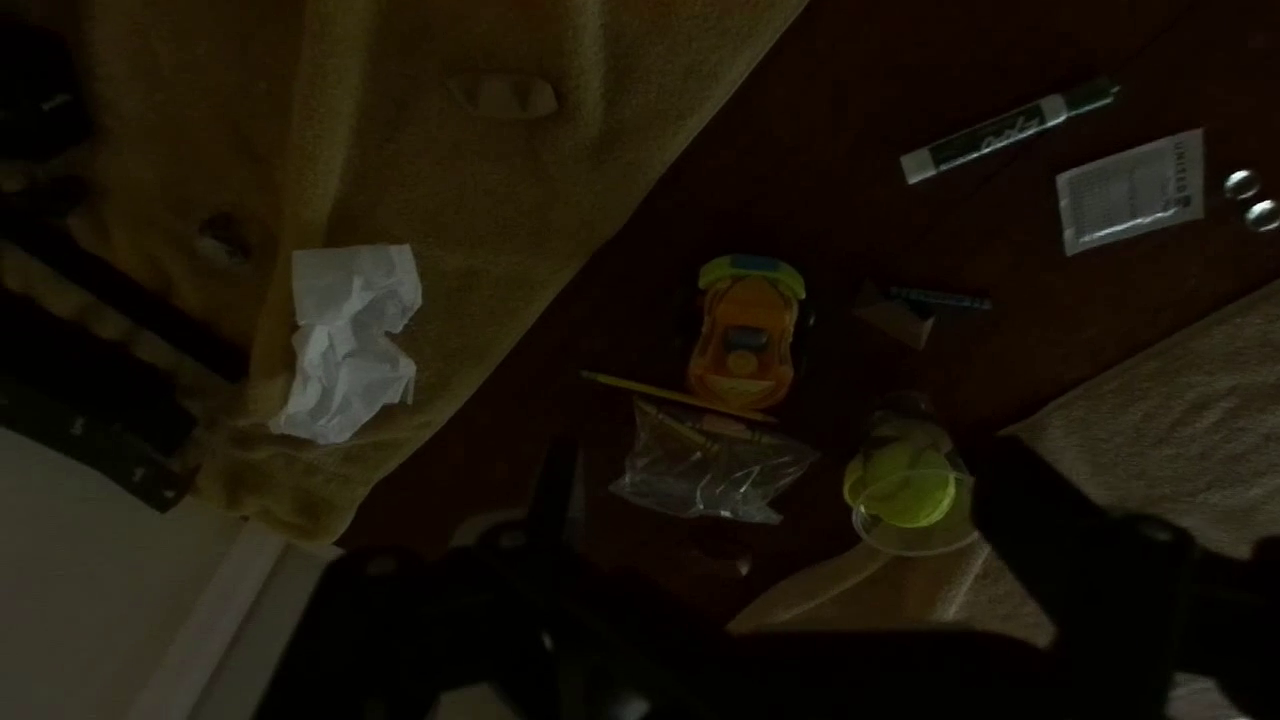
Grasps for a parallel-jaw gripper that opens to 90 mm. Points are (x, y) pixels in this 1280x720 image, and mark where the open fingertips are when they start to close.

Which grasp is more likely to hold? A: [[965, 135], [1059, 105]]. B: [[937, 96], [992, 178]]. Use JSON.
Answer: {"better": "B", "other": "too_narrow"}

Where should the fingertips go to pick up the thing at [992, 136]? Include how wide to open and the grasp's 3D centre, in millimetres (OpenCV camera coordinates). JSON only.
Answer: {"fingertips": [[995, 95], [1009, 150]], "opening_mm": 37, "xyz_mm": [214, -144, 439]}

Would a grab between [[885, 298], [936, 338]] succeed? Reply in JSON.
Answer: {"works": false, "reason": "finger_hits_object"}

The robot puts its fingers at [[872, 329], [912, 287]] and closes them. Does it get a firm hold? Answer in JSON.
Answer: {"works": true}

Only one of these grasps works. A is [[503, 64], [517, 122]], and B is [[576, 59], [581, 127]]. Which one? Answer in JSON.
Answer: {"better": "A", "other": "misses"}

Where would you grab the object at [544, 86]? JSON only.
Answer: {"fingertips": [[504, 59], [513, 126]]}

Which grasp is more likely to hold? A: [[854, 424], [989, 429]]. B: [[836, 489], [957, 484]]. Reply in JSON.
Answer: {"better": "B", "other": "misses"}

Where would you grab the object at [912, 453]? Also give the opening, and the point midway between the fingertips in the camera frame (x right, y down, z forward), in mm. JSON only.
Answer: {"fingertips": [[837, 496], [960, 480]], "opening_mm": 88, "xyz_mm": [188, 92, 546]}

